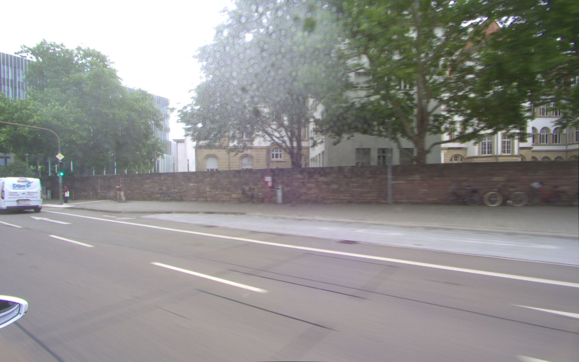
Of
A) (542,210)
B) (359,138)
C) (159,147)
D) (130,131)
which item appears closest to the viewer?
(542,210)

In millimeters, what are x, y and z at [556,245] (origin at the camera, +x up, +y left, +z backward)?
(-1474, -6952, -7707)

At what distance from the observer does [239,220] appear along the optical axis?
13.4 metres

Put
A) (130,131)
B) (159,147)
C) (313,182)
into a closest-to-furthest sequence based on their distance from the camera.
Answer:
1. (313,182)
2. (130,131)
3. (159,147)

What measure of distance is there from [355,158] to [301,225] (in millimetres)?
16325

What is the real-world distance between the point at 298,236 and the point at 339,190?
29.8ft

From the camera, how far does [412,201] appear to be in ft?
54.8

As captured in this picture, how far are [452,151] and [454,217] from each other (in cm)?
3604

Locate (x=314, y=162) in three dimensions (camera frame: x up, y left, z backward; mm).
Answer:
(2822, -3060, -36613)

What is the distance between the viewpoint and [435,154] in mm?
26936

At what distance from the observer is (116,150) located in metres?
38.0

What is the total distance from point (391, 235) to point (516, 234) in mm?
3631

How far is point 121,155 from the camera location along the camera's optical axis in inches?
1462

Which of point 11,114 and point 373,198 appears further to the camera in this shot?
point 11,114

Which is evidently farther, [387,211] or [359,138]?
[359,138]

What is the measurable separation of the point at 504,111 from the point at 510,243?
12.1 metres

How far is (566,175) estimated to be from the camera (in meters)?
14.4

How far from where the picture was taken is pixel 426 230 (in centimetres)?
1007

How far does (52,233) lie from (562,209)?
20463 millimetres

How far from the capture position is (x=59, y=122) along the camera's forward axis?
24.4 meters

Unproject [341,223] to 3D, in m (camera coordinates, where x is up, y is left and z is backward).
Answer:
(-1.43, -2.07, -11.82)

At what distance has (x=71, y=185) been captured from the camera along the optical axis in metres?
30.4
